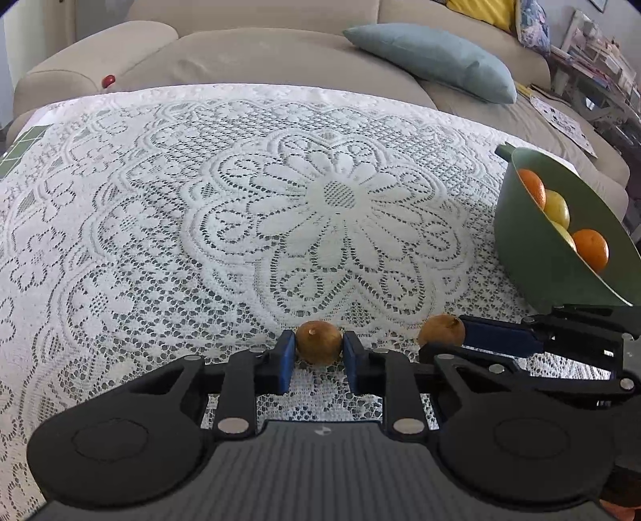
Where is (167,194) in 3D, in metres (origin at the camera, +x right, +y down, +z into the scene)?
(-0.130, -0.061, 0.222)

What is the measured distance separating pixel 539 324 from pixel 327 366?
0.122 m

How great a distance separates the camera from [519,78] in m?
0.982

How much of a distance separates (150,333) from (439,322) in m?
0.169

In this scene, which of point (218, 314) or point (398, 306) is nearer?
point (218, 314)

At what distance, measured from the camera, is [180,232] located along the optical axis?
0.203 meters

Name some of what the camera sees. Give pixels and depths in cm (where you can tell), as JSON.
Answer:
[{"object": "white lace tablecloth", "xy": [200, 200]}, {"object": "blue cushion", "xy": [433, 60], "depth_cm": 54.6}, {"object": "beige sofa", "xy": [261, 44], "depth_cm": 54.4}, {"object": "green bowl", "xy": [521, 249], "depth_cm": 19.0}, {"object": "small red ball", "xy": [107, 81], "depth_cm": 43.4}]

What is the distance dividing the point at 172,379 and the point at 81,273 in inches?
6.17

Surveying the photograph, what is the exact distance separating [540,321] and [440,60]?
680 millimetres

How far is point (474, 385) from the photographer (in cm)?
7.7

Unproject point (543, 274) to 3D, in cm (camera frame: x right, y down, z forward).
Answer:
(16.1, 0.5, 17.4)

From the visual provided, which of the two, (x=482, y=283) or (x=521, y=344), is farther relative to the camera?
(x=482, y=283)

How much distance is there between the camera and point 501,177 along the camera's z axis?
1.147ft

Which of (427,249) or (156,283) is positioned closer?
(156,283)

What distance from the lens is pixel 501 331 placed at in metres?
0.140

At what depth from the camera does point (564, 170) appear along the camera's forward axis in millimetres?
241

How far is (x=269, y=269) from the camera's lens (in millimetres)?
198

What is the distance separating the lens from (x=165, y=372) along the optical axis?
8.2 cm
